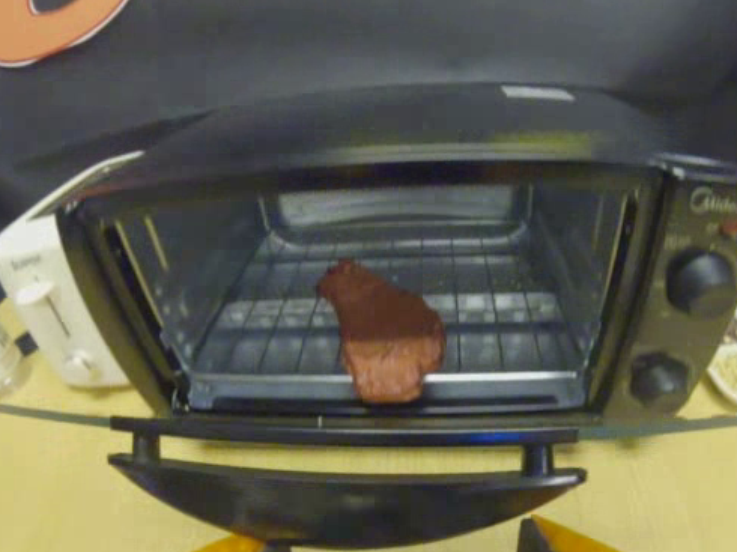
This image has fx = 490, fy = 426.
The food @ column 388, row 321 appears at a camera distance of 28.0 centimetres.
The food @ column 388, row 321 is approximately 5.8 centimetres in width.
